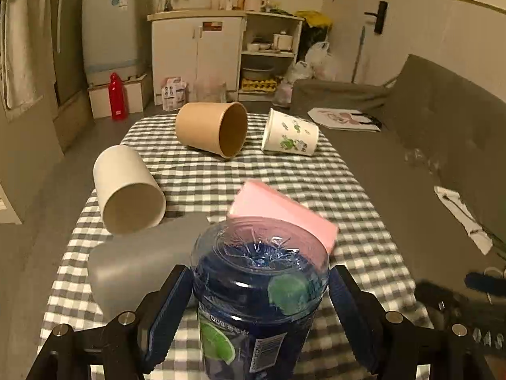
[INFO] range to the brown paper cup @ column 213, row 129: 0.317 m
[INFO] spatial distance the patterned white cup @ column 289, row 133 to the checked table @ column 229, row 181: 0.118 m
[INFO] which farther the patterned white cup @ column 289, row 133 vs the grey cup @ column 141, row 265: the patterned white cup
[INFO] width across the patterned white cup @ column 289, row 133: 0.059 m
